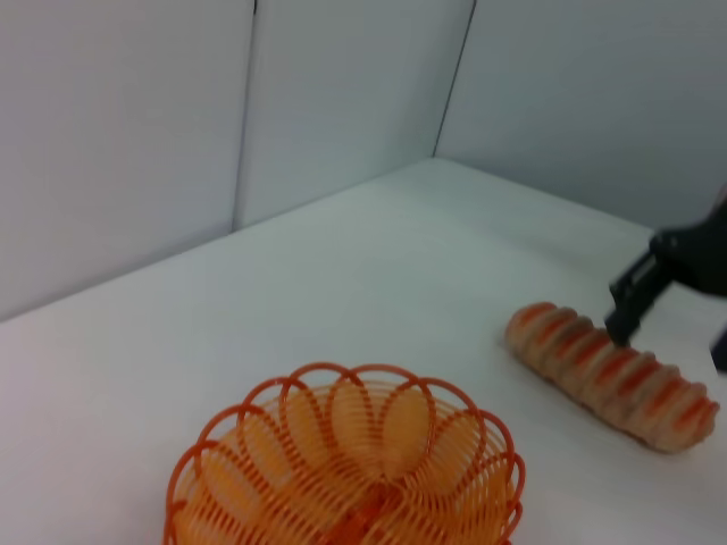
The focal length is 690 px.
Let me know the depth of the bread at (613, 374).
421mm

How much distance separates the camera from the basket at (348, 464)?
340mm

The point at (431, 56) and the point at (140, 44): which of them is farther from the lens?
The point at (431, 56)

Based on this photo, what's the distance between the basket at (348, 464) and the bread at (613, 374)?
182mm

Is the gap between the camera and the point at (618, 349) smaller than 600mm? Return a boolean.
True

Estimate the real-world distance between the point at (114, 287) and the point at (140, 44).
157mm

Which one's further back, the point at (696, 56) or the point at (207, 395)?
The point at (696, 56)

